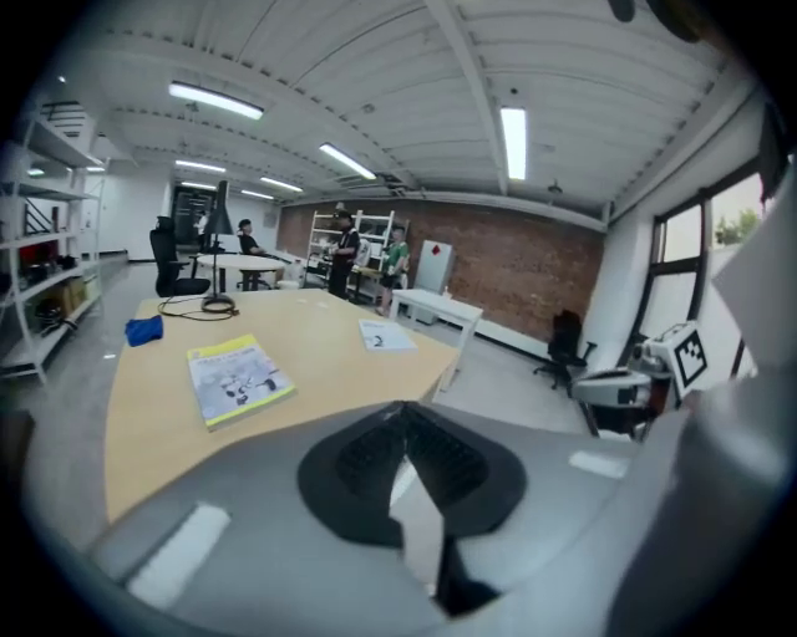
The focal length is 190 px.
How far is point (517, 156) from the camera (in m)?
1.463
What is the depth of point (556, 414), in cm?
147.6
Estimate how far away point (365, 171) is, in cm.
280.7
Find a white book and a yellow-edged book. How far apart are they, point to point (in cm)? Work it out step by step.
White book: pixel (386, 335), depth ≈ 72.8 cm
Yellow-edged book: pixel (240, 378), depth ≈ 31.2 cm
Gap in the image plane ≈ 28.5 cm
Depth gap = 72.8 - 31.2 = 41.6 cm
Total distance = √(gap in the image plane² + depth gap²) = √(28.5² + 41.6²) = 50.4 cm
